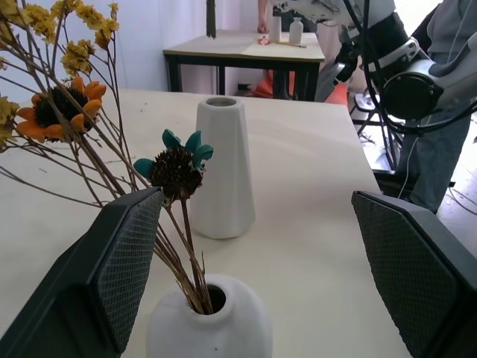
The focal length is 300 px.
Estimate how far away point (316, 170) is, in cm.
46.8
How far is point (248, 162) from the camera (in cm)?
31.0
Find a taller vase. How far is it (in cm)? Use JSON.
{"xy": [222, 209], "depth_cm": 31.5}
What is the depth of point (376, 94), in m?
0.403
